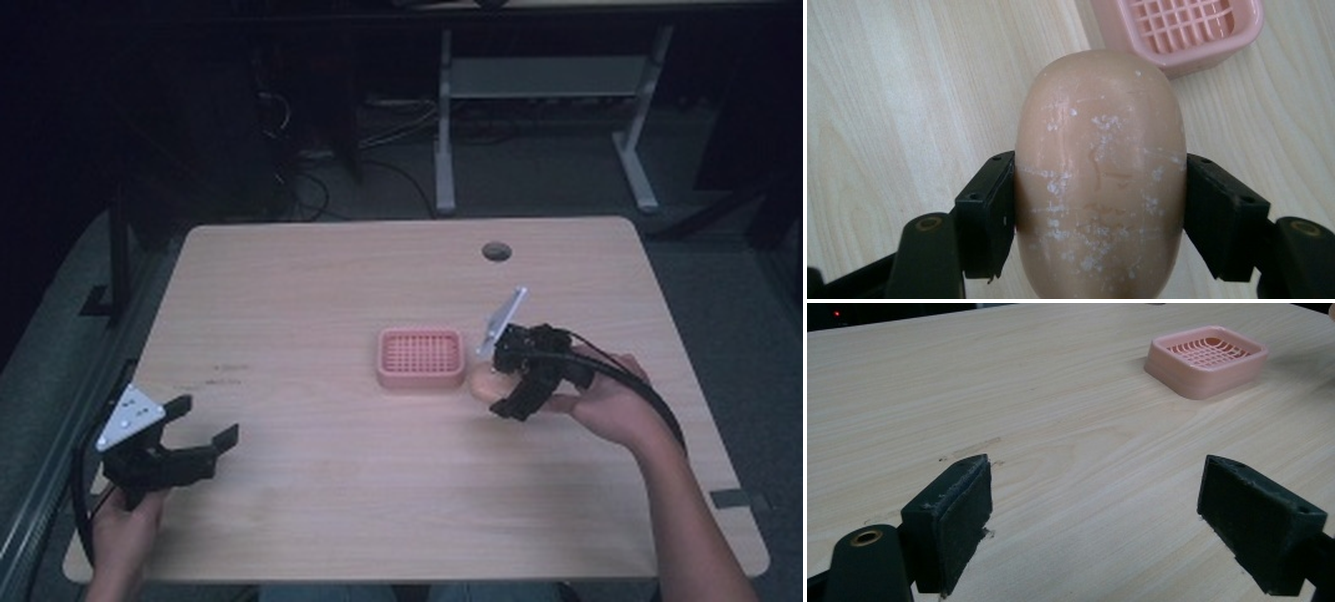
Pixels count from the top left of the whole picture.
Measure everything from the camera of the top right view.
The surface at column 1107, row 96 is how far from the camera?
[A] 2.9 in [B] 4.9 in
A
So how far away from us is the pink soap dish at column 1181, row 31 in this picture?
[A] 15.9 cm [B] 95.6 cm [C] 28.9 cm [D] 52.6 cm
A
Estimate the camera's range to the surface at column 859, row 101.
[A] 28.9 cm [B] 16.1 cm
B
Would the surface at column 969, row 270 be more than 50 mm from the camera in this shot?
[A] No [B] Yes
B
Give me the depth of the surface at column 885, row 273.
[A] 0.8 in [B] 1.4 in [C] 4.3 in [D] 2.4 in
D
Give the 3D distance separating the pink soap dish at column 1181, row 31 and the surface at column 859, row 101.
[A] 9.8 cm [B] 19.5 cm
B
